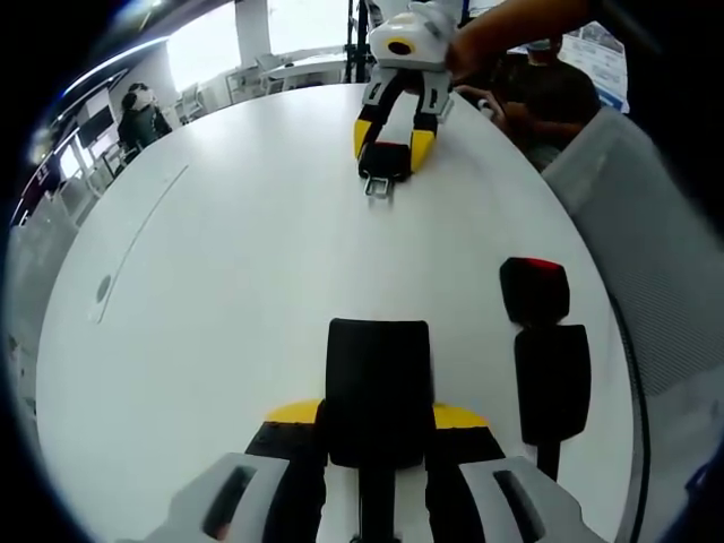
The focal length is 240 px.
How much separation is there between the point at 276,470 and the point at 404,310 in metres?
0.116

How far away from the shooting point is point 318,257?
0.169 m

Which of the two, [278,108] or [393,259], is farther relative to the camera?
[278,108]

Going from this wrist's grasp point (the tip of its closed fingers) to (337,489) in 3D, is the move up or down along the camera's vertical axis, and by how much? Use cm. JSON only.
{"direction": "down", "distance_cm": 5.2}

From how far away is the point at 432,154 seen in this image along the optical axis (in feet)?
0.814

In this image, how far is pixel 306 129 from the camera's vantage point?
0.287 m

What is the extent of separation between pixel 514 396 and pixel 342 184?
0.223m

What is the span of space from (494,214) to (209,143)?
0.465 metres

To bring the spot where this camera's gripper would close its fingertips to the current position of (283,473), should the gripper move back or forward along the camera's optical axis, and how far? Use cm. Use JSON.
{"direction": "back", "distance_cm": 6.4}

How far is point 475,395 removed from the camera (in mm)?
123

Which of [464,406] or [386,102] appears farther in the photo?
[386,102]

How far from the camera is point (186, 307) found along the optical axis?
0.146 meters

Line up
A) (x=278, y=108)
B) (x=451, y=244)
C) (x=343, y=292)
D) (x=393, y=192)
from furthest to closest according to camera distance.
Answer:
(x=278, y=108), (x=393, y=192), (x=451, y=244), (x=343, y=292)

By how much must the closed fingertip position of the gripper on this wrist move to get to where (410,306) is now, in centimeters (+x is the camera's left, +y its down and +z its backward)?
(-2.1, -4.7, -3.6)

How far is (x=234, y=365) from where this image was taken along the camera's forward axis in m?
0.128

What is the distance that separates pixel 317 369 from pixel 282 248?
3.77 inches

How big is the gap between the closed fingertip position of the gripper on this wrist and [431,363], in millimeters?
39

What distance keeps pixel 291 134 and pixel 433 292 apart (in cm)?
30.2

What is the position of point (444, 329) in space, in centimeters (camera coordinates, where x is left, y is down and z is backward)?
(-4.5, 2.6, -14.4)

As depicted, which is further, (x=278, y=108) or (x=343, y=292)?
(x=278, y=108)

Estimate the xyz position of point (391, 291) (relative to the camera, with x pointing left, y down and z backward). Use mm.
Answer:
(-13, 2, -157)

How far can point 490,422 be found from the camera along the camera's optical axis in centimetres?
11.4

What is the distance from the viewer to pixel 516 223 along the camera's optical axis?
0.195 metres

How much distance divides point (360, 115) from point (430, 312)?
0.731ft

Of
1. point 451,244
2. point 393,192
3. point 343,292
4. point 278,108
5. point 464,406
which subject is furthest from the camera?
point 278,108

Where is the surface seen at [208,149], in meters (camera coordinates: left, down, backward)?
(0.274, -0.233, -0.284)

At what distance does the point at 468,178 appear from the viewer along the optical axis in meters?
0.226
